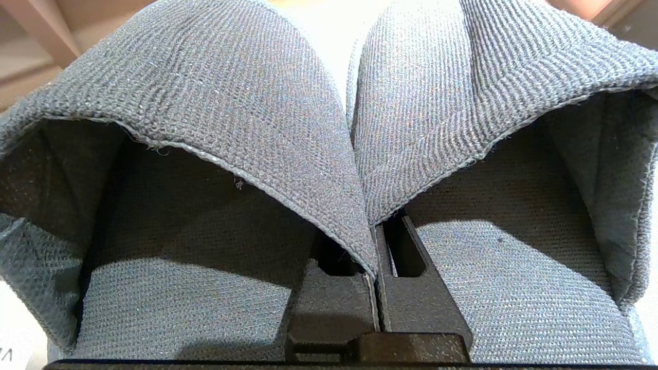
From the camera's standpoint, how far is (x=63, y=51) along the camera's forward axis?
0.644 meters

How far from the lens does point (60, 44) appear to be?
24.91 inches
